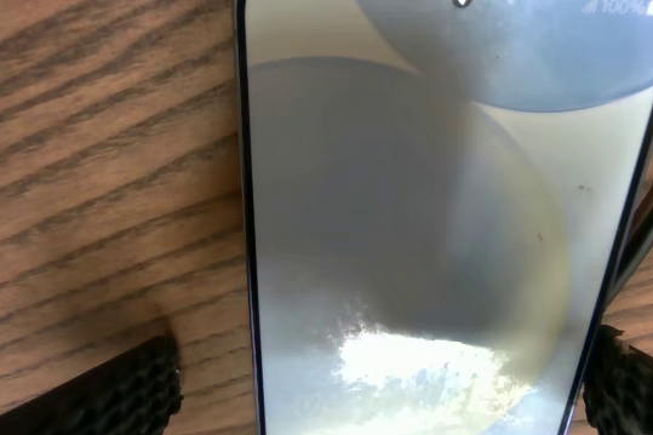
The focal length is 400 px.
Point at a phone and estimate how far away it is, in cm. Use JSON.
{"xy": [450, 116], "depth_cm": 6.9}
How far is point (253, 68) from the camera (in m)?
0.067
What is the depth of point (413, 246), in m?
0.078
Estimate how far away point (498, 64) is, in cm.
6.6
